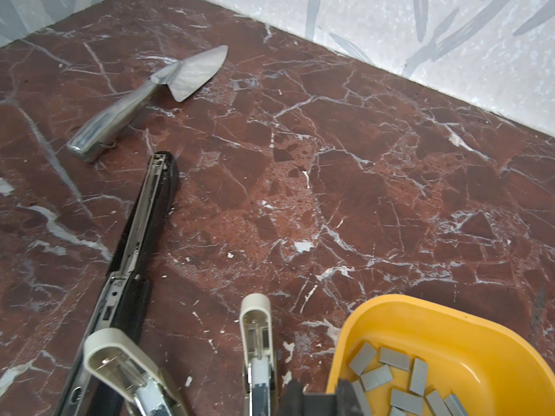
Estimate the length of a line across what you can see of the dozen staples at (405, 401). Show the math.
Physical size ≈ 2.8 cm
Opposite edges: (391, 397), (422, 407)
Size in the image = √((422 − 391)² + (407 − 397)²) = 33 px
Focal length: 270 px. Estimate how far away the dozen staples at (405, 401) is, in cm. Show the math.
Distance from the camera = focal length × physical size ÷ size in the image = 270 × 2.8 ÷ 33 = 22.9 cm
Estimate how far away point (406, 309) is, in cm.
22.0
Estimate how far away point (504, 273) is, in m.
0.310
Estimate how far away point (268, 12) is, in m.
0.532
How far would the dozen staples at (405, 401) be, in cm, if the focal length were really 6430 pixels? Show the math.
Distance from the camera = focal length × physical size ÷ size in the image = 6430 × 2.8 ÷ 33 = 545.6 cm
